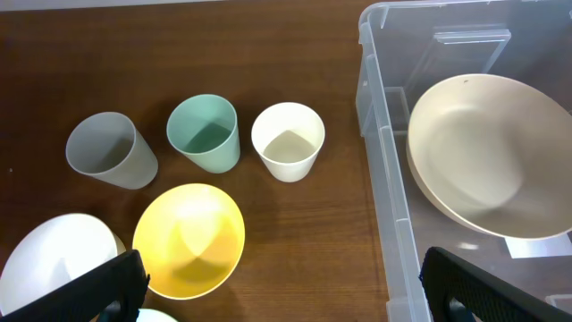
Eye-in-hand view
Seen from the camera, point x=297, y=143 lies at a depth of 15.0 in.
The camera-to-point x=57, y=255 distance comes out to 13.2 in.
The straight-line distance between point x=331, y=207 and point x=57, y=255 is 12.9 in.
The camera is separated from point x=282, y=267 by 13.2 in.
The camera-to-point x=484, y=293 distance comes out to 2.7 in.
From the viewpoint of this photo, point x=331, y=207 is 14.2 in away.
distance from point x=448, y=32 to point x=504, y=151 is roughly 6.4 in
